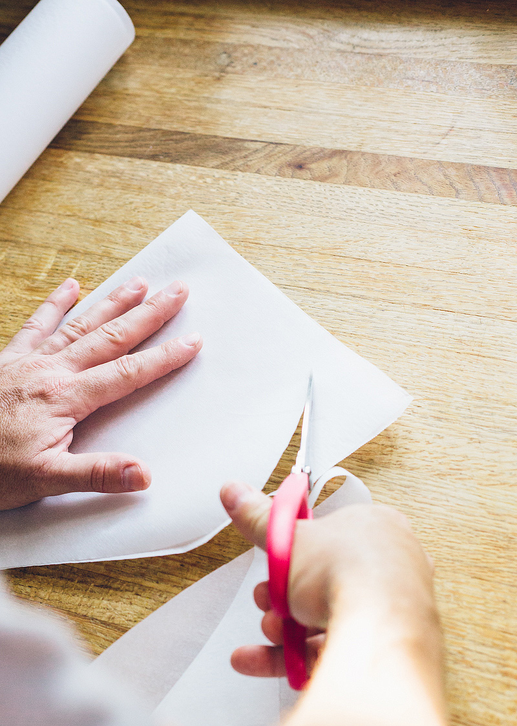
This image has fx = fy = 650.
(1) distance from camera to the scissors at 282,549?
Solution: approx. 34.9 cm
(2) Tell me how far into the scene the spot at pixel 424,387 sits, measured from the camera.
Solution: approx. 47.8 cm
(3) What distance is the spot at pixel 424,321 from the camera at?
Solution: approx. 49.8 cm
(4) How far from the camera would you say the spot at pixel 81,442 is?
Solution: approx. 50.1 cm
